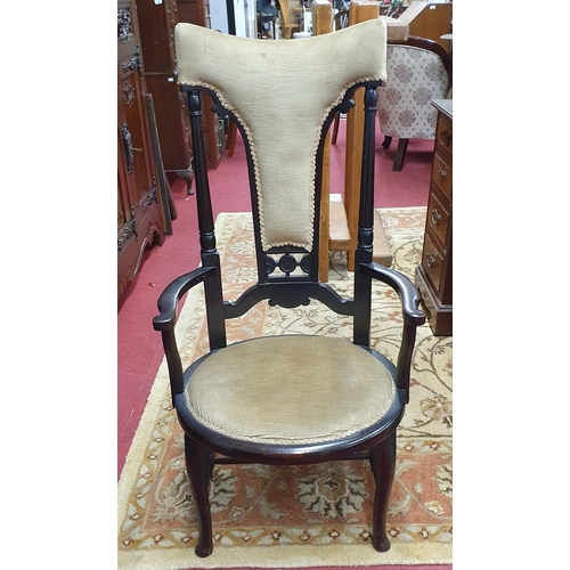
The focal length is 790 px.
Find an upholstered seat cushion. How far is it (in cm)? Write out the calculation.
Pixel: (290, 390)
Edge pixels: (185, 392), (395, 388)
Apparent size = √((395 - 185)² + (392 - 388)²) = 210 px
Physical size ≈ 44.9 cm
Depth = focal length · physical size / apparent size = 790 · 44.9 / 210 = 168.9 cm
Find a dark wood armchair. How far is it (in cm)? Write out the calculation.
Pixel: (286, 233)
Edge pixels: (209, 552), (282, 46)
Apparent size = √((282 - 209)² + (552 - 46)²) = 511 px
Physical size ≈ 111.6 cm
Depth = focal length · physical size / apparent size = 790 · 111.6 / 511 = 172.5 cm
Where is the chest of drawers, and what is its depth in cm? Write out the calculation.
Pixel: (440, 229)
Edge pixels: (436, 334), (445, 99)
Apparent size = √((445 - 436)² + (334 - 99)²) = 235 px
Physical size ≈ 76.4 cm
Depth = focal length · physical size / apparent size = 790 · 76.4 / 235 = 256.8 cm
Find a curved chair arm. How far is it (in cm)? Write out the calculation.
Pixel: (408, 317)
Edge pixels: (391, 269), (408, 401)
Apparent size = √((408 - 391)² + (401 - 269)²) = 133 px
Physical size ≈ 28.8 cm
Depth = focal length · physical size / apparent size = 790 · 28.8 / 133 = 171.1 cm
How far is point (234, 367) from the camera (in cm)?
176.2
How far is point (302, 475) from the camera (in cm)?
202.0
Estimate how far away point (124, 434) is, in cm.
216.5
